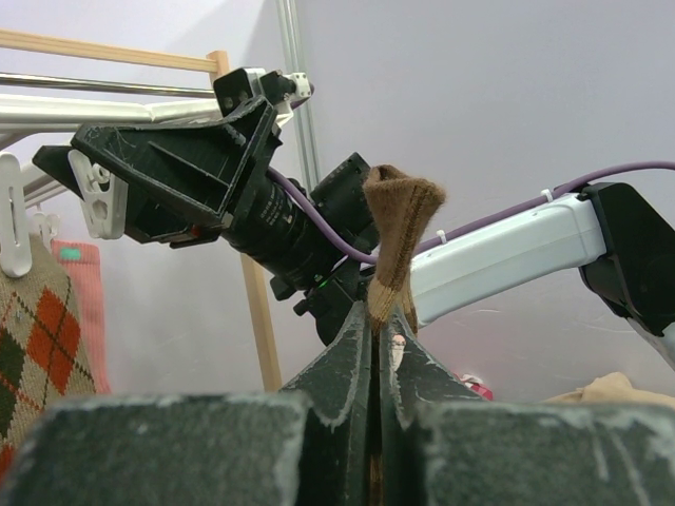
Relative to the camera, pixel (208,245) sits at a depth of 0.805 m.
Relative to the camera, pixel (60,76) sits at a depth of 0.442 m.
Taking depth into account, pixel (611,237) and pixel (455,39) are 0.595 m apart.
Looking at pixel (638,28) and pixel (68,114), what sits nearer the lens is pixel (68,114).
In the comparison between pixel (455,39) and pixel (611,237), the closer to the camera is pixel (611,237).
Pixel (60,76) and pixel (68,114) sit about 0.237 m from each other.
